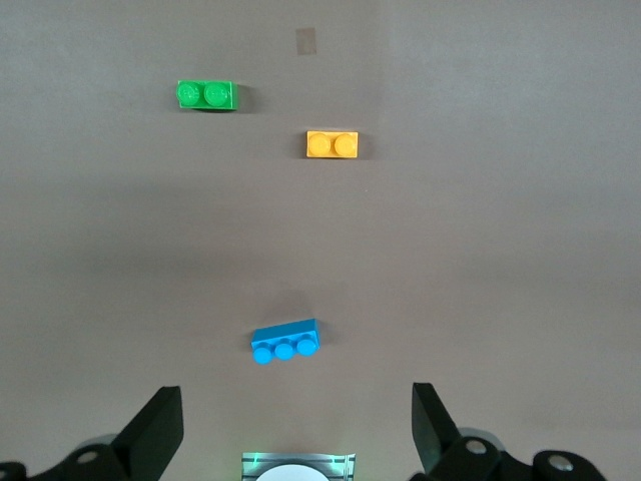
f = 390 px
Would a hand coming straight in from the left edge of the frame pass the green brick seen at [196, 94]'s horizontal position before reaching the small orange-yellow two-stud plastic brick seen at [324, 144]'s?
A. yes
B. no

A

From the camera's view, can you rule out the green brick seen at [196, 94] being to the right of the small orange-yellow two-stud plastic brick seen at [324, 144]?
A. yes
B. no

A

